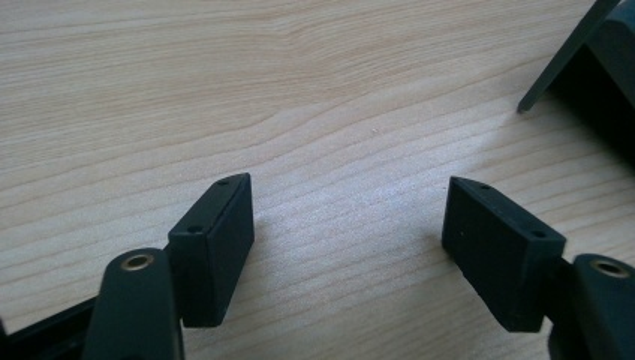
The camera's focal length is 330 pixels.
What's the range from the camera to the basket at x=592, y=68? A rough figure will do. Answer in a sentence.
Answer:
The camera sees the basket at x=592, y=68 at a depth of 15 cm.
Is point x=149, y=59 nearer to the point the photo was taken from than point x=408, y=159?
Answer:
nope
Next: point x=500, y=29 or point x=426, y=296, which is closer to the camera? Answer in a sentence.
Answer:
In this photo, of point x=500, y=29 and point x=426, y=296, the one closer to the camera is point x=426, y=296.
please estimate depth for point x=479, y=21
A rough figure will do. Answer in a sentence.
Answer:
In camera coordinates, point x=479, y=21 has a depth of 17 cm.
What's the distance to point x=388, y=68 from the camera position? A rough figure will do. Answer in a sentence.
Answer:
The depth of point x=388, y=68 is 15 cm.
Range to point x=255, y=206? A rough figure will do. Answer in a sentence.
Answer:
From the lens, point x=255, y=206 is about 12 cm away.
